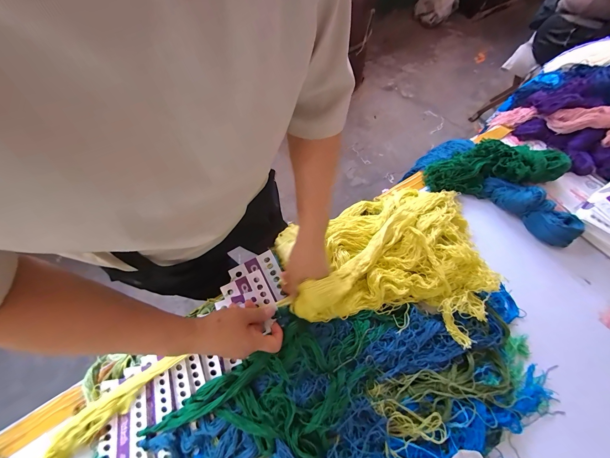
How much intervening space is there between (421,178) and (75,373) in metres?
1.47

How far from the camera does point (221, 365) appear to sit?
0.43 meters

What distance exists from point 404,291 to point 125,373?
20.02 inches

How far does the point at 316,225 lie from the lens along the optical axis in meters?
0.40

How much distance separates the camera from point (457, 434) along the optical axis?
427 mm

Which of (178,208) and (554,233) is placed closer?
(178,208)

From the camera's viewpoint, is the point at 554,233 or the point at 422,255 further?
the point at 554,233

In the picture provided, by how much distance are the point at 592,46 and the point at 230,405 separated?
148.0cm

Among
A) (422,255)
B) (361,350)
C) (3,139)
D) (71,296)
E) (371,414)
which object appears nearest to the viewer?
(3,139)

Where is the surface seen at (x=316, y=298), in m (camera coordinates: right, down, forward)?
(0.019, 0.109, 0.408)

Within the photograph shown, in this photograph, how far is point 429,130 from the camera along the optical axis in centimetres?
175.1

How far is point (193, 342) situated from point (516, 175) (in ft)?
2.50

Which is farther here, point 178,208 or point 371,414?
point 371,414

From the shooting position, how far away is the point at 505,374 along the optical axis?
1.544ft

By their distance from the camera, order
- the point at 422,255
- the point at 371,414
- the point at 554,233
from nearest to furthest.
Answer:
1. the point at 371,414
2. the point at 422,255
3. the point at 554,233

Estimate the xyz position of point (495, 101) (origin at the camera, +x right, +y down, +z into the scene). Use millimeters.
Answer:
(1289, -859, 1770)

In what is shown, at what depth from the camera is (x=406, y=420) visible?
41.8cm

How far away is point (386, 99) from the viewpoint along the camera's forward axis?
1900 millimetres

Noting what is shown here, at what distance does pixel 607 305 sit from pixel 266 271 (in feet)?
2.42

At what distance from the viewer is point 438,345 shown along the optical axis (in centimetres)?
48.1

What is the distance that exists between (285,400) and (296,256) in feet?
0.69

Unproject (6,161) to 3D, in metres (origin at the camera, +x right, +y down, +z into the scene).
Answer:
(-0.155, -0.035, 0.137)

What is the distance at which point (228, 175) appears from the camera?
0.803 feet
